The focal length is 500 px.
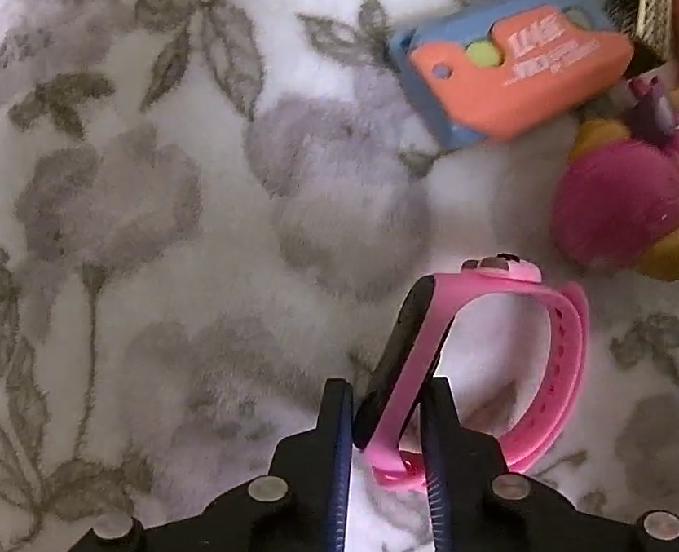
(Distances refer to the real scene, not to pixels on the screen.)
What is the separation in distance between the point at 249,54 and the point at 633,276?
139 millimetres

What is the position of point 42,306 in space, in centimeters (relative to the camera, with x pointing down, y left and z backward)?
(1.0, 9.2, -13.5)

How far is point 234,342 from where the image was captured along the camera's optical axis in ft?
0.443

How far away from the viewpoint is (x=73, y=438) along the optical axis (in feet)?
0.431

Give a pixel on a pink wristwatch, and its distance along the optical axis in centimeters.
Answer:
(489, 358), 13.5 centimeters

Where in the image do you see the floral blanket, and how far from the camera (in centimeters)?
(57, 113), 14.1 centimeters

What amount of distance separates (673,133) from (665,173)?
0.088 ft

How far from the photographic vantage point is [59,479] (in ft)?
0.427

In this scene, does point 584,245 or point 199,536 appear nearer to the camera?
point 199,536

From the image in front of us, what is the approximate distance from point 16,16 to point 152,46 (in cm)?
7.0

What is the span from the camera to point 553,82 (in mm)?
122

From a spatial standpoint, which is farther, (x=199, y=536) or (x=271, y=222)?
(x=271, y=222)

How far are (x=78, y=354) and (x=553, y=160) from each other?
0.508 feet

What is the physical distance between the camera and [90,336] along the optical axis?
13.5 cm

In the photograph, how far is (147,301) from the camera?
0.136 metres

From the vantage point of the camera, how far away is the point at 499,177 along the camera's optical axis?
14.0cm

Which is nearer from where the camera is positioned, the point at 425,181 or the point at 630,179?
the point at 630,179

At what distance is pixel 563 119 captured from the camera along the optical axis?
142mm

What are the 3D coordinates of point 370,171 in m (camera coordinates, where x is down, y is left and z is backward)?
(-0.030, -0.009, -0.140)
